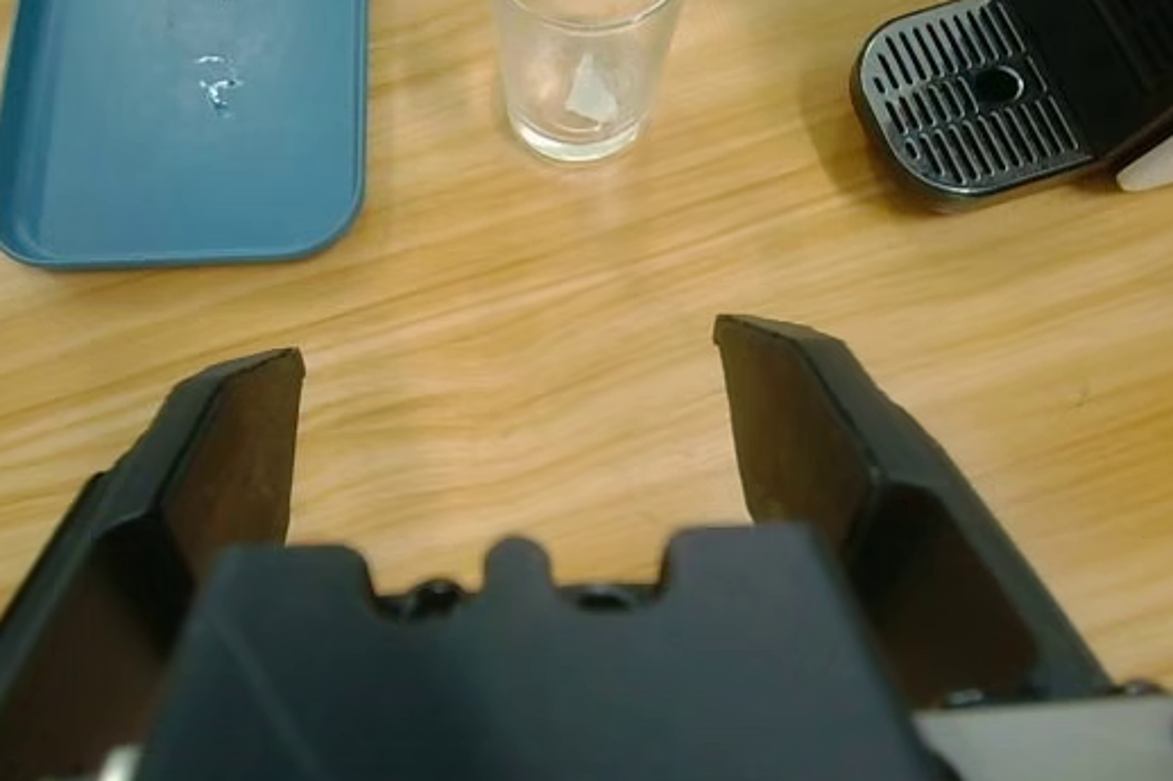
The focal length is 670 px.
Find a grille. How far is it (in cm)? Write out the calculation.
Position in the image: (954, 84)
Endpoints: (916, 15), (1008, 183)
Size in pixels = √((1008 − 916)² + (183 − 15)²) = 192 px
Physical size ≈ 8.0 cm
Distance from the camera = focal length × physical size / size in pixels = 670 × 8.0 / 192 = 27.9 cm
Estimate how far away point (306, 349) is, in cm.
28.7
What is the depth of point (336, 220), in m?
0.295
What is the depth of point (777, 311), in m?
0.279
